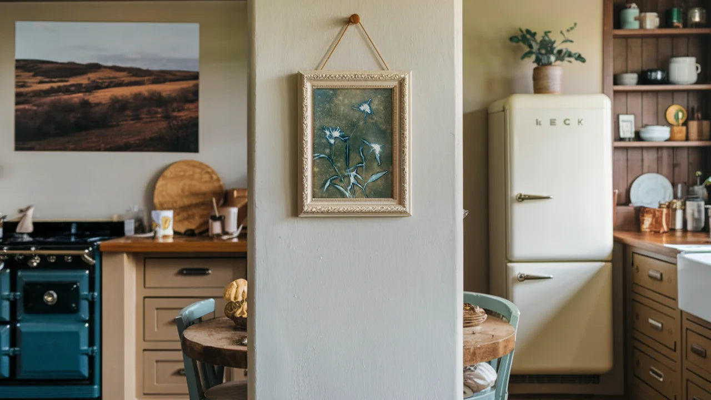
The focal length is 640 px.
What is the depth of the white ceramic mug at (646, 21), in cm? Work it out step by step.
Opposite edges: (636, 18), (659, 18)
True span ≈ 14.2 cm
Apparent span = 659 − 636 = 23 px
Distance = focal length × true span / apparent span = 640 × 14.2 / 23 = 395.1 cm
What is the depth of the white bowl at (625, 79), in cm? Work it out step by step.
Opposite edges: (614, 79), (638, 79)
True span ≈ 14.9 cm
Apparent span = 638 − 614 = 24 px
Distance = focal length × true span / apparent span = 640 × 14.9 / 24 = 397.3 cm
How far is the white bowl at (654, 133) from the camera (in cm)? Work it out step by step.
Opposite edges: (638, 132), (670, 133)
True span ≈ 19.4 cm
Apparent span = √((670 − 638)² + (133 − 132)²) = 32 px
Distance = focal length × true span / apparent span = 640 × 19.4 / 32 = 388.0 cm
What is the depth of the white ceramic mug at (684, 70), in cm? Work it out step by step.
Opposite edges: (668, 70), (701, 70)
True span ≈ 20.3 cm
Apparent span = 701 − 668 = 33 px
Distance = focal length × true span / apparent span = 640 × 20.3 / 33 = 393.7 cm
